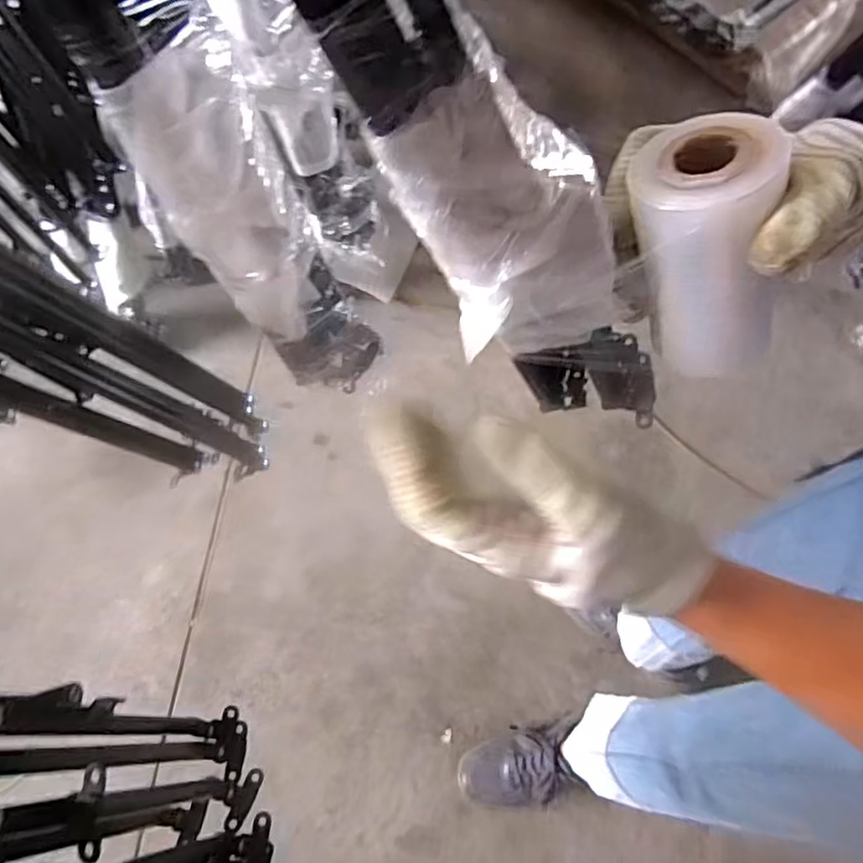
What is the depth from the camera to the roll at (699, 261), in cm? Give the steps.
Edges: (720, 112), (687, 376)
Physical size across the line of sight ≈ 11.6 cm
Size in pixels = √((720 − 687)² + (376 − 112)²) = 266 px
Focal length ≈ 620 px
Distance from the camera = focal length × physical size ÷ size in pixels = 620 × 11.6 ÷ 266 = 27.0 cm
